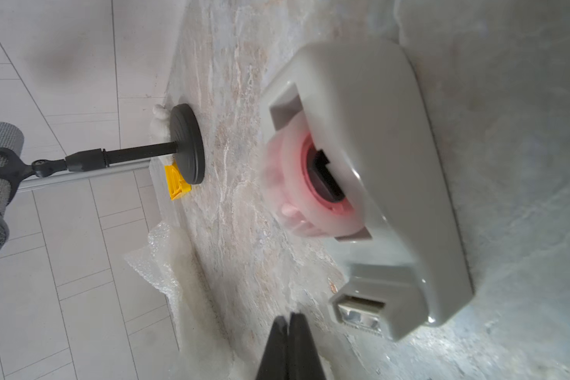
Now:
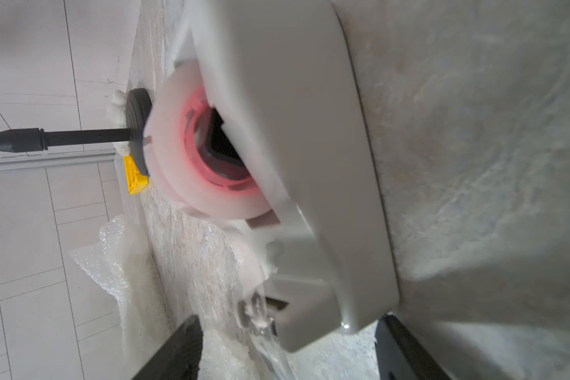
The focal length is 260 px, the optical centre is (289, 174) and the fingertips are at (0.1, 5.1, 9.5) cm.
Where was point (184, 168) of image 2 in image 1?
[300, 197]
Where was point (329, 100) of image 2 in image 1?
[409, 135]
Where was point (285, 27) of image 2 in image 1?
[371, 78]
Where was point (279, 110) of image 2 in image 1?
[374, 150]
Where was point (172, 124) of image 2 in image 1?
[293, 165]
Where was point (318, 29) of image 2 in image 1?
[395, 74]
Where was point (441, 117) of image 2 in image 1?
[512, 149]
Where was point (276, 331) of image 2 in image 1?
[377, 326]
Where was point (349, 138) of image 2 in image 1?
[426, 165]
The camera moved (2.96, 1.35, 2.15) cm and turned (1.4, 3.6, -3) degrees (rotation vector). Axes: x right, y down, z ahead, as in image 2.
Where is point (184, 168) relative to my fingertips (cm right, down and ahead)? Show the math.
Same point in image 1: (300, 197)
Lens distortion: small
With the camera's turn undone = (300, 197) rotated by (-1.4, -3.6, 3) degrees = (282, 204)
Shift in x = 282 - 184 = 98 px
Pixels from centre = 282 - 289 = -7 px
Depth = (focal length × move right - pixels from centre × move ahead) / shift = (260 × 2.96 - (-7) × 2.15) / 98 = (769.6 - (-15.05)) / 98 = 784.65 / 98 = 8.0 cm
Right of the camera = (x - centre x) × depth / focal length = (184 - 289) × 8.0 / 260 = -3.2 cm
Down from the camera = (y - centre y) × depth / focal length = (168 - 174) × 8.0 / 260 = -0.2 cm
Offset = (right, down, depth) - fingertips = (-3.2, -0.2, 8.0) - (0.1, 5.1, 9.5) = (-3.3, -5.3, -1.5) cm
Would the fingertips close on that exact spot? no
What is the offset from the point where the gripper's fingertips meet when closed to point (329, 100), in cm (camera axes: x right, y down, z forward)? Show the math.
Same point in image 1: (409, 135)
Lens distortion: small
With the camera's turn undone = (409, 135) rotated by (-1.4, -3.6, 3) degrees = (391, 148)
Shift in x = 391 - 329 = 62 px
Pixels from centre = 391 - 289 = 102 px
Depth = (focal length × move right - pixels from centre × move ahead) / shift = (260 × 2.96 - 102 × 2.15) / 62 = (769.6 - 219.3) / 62 = 550.3 / 62 = 8.9 cm
Right of the camera = (x - centre x) × depth / focal length = (329 - 289) × 8.9 / 260 = 1.4 cm
Down from the camera = (y - centre y) × depth / focal length = (100 - 174) × 8.9 / 260 = -2.5 cm
Offset = (right, down, depth) - fingertips = (1.4, -2.5, 8.9) - (0.1, 5.1, 9.5) = (1.3, -7.6, -0.6) cm
Would the fingertips close on that exact spot? no
